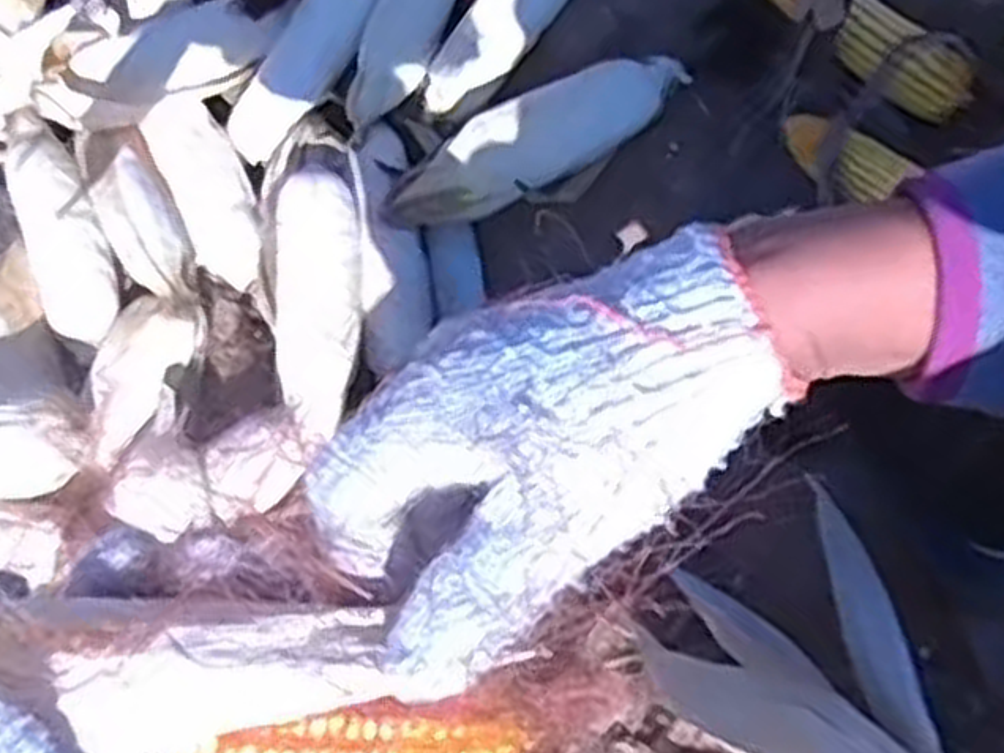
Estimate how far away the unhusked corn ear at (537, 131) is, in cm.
83.8
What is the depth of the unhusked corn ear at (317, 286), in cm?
79.3
